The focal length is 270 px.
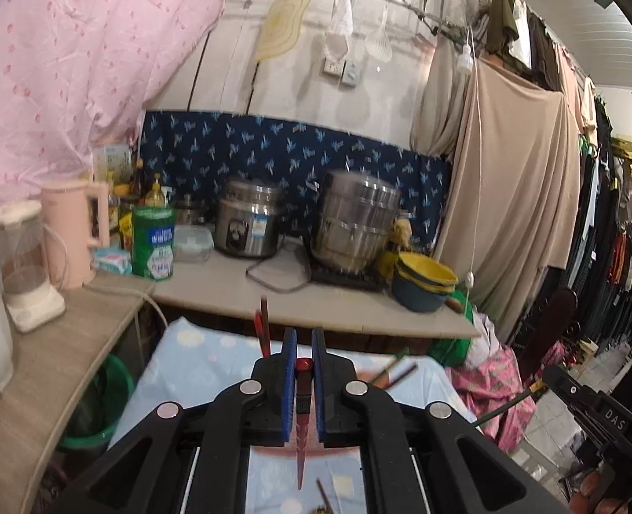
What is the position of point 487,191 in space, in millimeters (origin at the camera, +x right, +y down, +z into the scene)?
(809, -310, 1063)

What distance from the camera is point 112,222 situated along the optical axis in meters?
0.71

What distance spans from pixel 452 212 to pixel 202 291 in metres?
1.07

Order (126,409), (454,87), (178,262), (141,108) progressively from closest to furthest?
(126,409)
(178,262)
(141,108)
(454,87)

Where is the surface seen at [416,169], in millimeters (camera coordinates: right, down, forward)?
(466, -406, 1148)

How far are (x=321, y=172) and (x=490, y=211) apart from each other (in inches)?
32.72

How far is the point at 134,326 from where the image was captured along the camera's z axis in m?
0.59

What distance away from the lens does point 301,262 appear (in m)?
1.03

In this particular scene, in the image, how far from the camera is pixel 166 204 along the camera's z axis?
980 millimetres

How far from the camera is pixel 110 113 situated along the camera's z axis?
0.66 meters

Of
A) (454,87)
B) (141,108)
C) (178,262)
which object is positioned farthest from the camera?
(454,87)

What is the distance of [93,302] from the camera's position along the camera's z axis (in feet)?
1.44

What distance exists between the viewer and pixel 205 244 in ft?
2.64

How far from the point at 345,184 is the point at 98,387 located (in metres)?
0.93

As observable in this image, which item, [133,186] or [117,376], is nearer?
[117,376]

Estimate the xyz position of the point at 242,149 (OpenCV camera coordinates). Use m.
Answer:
(-0.301, -0.450, 1.041)

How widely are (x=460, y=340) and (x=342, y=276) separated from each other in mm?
556

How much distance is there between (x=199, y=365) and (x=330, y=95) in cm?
119.5

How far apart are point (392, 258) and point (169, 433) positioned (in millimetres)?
1040

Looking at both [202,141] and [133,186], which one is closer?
[133,186]

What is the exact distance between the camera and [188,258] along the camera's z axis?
78.2 centimetres

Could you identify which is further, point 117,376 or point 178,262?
point 178,262

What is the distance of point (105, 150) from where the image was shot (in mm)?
732
